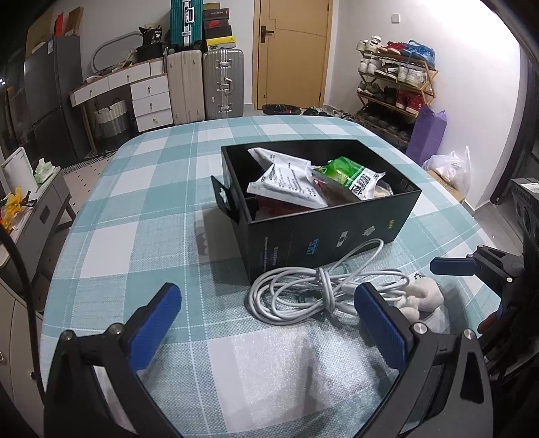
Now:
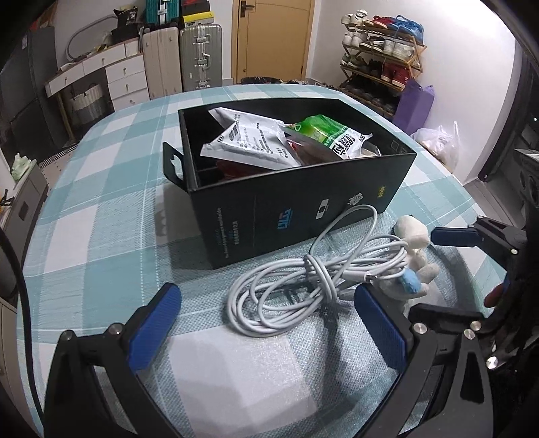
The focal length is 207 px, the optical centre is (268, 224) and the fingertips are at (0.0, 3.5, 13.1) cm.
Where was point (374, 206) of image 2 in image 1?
[384, 238]
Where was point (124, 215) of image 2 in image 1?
[166, 234]
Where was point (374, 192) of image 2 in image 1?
[384, 225]
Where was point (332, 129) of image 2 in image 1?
[351, 171]
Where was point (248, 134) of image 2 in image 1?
[282, 173]
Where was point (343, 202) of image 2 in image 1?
[359, 233]
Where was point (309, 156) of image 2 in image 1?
[331, 192]
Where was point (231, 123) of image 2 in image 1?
[270, 165]
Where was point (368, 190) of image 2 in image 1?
[379, 223]
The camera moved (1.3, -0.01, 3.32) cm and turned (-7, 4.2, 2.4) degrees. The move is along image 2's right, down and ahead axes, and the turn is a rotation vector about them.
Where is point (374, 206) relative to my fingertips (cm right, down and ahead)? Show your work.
Match in image 1: (384, 238)
Lens distortion: too large to triangulate
Estimated depth ~ 17.0 cm
Right of the camera ~ 9.6 cm
Down from the camera ~ -1.6 cm
From the fingertips = (right, down, depth) - fingertips = (9.6, -1.6, 17.0) - (0.0, 3.5, 13.1) = (9.6, -5.1, 3.9) cm
Between the fingers? no
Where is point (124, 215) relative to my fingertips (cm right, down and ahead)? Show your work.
Match in image 1: (166, 234)
Lens distortion: too large to triangulate
Estimated depth ~ 16.5 cm
Right of the camera ~ -13.8 cm
Down from the camera ~ -0.8 cm
From the fingertips = (right, down, depth) - fingertips = (-13.8, -0.8, 16.5) - (0.0, 3.5, 13.1) = (-13.8, -4.3, 3.4) cm
Between the fingers? no
